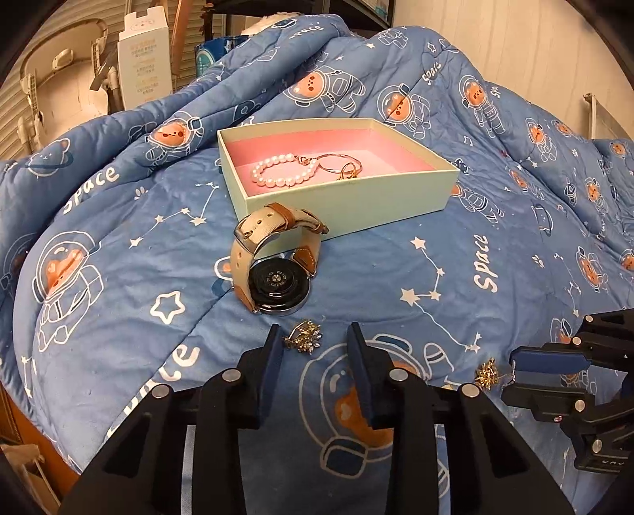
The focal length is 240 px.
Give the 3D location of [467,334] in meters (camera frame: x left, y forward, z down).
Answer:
(-0.097, 0.131, 0.043)

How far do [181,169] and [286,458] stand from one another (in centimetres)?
28.1

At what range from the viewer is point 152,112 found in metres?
0.209

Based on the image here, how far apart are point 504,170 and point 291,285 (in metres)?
0.477

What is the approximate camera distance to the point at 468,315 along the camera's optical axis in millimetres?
141

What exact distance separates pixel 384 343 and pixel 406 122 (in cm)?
35.4

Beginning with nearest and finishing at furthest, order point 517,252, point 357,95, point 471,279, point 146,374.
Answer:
1. point 146,374
2. point 471,279
3. point 517,252
4. point 357,95

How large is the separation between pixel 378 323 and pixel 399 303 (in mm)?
22

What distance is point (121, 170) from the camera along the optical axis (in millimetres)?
177

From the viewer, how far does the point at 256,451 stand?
0.080 meters

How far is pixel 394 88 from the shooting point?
29.2 cm

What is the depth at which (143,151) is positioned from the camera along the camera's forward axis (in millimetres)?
194

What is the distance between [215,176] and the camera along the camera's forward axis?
0.227m

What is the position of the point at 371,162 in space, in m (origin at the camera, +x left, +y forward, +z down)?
(-0.069, 0.281, -0.132)

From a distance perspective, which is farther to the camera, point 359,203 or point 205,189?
point 205,189

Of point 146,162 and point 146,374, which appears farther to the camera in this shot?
point 146,162

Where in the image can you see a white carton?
(145,60)

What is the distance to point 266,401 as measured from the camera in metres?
0.075
